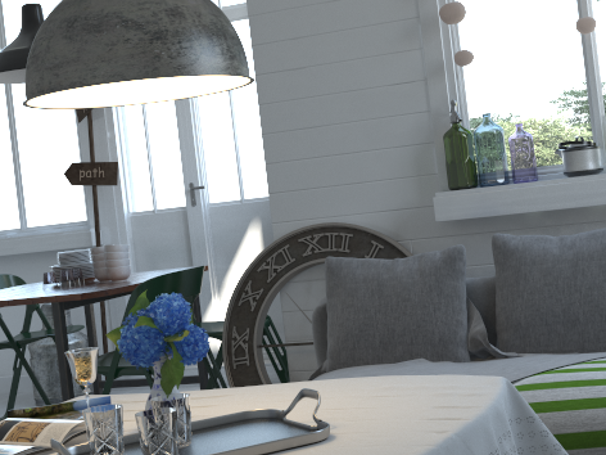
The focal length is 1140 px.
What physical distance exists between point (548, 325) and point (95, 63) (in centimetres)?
258

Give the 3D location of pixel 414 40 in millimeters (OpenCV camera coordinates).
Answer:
(523, -881, 5360)

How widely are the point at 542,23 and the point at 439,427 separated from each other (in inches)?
119

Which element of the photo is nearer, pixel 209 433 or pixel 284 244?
pixel 209 433

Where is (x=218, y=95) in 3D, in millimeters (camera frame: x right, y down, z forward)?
(-620, -970, 8343)

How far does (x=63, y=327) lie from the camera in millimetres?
5670

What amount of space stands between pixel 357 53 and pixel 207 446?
10.3 ft

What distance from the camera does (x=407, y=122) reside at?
5.40m

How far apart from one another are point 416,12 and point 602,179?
1.17m

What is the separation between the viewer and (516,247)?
4.80 meters

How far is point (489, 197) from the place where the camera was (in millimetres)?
5119

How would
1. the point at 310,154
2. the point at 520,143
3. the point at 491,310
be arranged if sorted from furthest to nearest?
the point at 520,143 → the point at 310,154 → the point at 491,310

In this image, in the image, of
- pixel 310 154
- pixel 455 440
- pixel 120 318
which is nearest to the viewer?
pixel 455 440

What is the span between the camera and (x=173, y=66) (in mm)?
2677

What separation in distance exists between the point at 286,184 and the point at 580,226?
4.67 ft

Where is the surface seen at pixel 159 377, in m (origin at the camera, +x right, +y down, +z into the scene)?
(-0.36, 0.38, 2.89)

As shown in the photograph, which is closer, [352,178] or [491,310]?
[491,310]

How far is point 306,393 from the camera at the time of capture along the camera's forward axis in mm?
2829

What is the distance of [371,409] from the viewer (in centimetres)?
294

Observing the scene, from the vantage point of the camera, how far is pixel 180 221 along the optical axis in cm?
849

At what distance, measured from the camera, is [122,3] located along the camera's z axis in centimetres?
270

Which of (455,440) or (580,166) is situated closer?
(455,440)

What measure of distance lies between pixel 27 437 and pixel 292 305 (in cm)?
280
